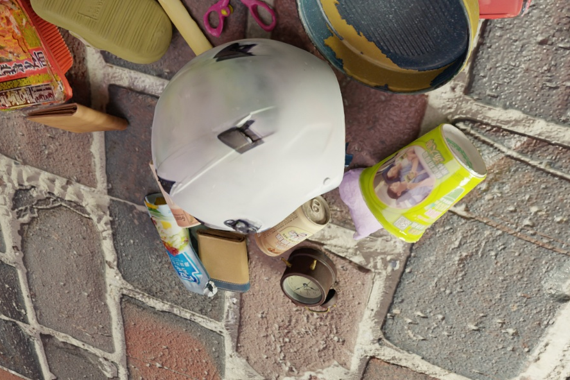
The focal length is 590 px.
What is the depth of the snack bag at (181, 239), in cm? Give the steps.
Edge pixels: (154, 193), (204, 295)
Physical size ≈ 19.1 cm
Size in the image = √((204 - 154)² + (295 - 193)²) = 114 px
Depth = focal length · physical size / size in the image = 590 · 19.1 / 114 = 98.9 cm
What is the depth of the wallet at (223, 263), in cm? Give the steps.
Edge pixels: (223, 230), (224, 289)
Physical size ≈ 9.9 cm
Size in the image = √((224 - 223)² + (289 - 230)²) = 59 px
Depth = focal length · physical size / size in the image = 590 · 9.9 / 59 = 99.0 cm
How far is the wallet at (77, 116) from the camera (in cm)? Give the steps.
Edge pixels: (26, 115), (127, 125)
Physical size ≈ 15.6 cm
Size in the image = √((127 - 26)² + (125 - 115)²) = 101 px
Depth = focal length · physical size / size in the image = 590 · 15.6 / 101 = 91.1 cm
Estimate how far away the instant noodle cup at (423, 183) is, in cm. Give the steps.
Edge pixels: (375, 218), (465, 136)
Physical size ≈ 14.9 cm
Size in the image = √((465 - 375)² + (218 - 136)²) = 122 px
Depth = focal length · physical size / size in the image = 590 · 14.9 / 122 = 72.1 cm
